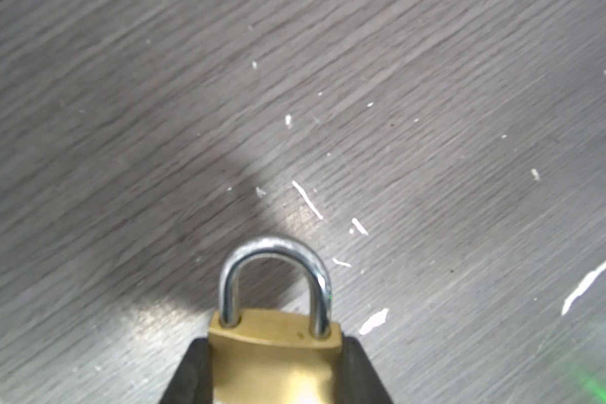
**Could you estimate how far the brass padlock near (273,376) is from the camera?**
I'd say 8.7 cm.

